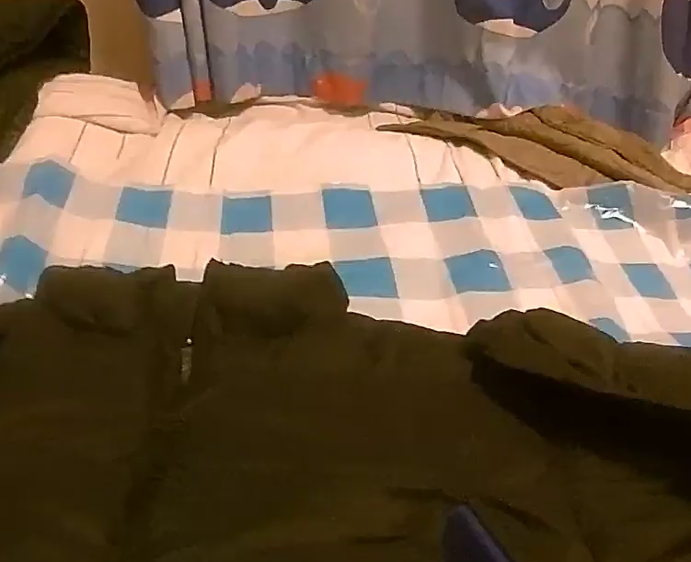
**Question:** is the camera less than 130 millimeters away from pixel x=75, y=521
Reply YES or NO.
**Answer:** NO.

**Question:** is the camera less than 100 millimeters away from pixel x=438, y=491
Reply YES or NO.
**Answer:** NO.

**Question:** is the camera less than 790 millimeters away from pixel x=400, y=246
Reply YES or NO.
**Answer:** YES.

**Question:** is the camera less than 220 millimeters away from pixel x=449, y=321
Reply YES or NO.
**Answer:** NO.

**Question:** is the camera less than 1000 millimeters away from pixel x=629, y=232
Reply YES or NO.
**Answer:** YES.

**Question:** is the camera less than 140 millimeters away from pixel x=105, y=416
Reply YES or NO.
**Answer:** NO.

